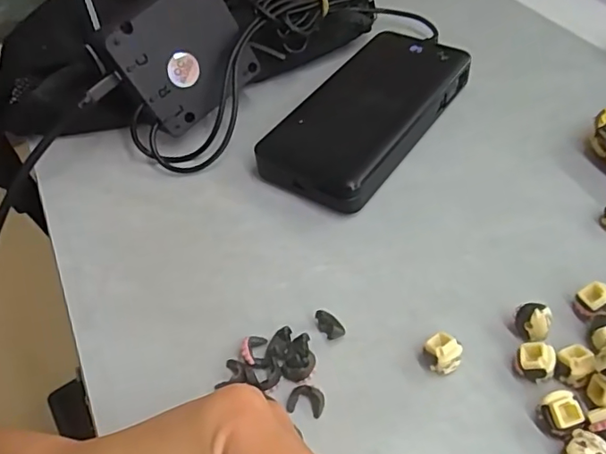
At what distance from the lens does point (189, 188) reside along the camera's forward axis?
0.34m

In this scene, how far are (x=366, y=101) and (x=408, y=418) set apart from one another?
0.20 meters

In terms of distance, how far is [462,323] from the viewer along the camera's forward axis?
0.26 meters

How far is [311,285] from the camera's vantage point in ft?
0.95

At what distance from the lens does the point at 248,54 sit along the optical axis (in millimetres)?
358

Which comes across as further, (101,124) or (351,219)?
(101,124)

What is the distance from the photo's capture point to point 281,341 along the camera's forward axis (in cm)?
26.2

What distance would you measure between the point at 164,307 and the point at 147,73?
0.471 feet

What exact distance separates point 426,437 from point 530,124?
0.22m

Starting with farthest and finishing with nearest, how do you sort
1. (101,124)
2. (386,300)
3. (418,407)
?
1. (101,124)
2. (386,300)
3. (418,407)

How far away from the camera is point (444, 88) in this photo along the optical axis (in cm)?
35.5

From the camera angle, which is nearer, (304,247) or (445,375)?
(445,375)

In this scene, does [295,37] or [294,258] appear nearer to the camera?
[294,258]

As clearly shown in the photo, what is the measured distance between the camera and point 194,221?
32.5 cm

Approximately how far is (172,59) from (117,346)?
0.17 meters

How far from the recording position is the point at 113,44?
31.6 cm

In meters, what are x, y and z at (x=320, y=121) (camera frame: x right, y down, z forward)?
(0.011, -0.064, 0.338)

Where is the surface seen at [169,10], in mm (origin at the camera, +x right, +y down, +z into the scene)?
(-79, -128, 326)

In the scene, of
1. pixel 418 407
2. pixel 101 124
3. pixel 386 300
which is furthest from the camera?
pixel 101 124

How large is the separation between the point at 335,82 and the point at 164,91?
0.11 metres

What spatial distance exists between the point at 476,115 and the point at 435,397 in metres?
0.20

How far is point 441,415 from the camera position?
23.6cm

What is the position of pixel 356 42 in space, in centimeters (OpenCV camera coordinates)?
(4.1, -14.1, 42.2)
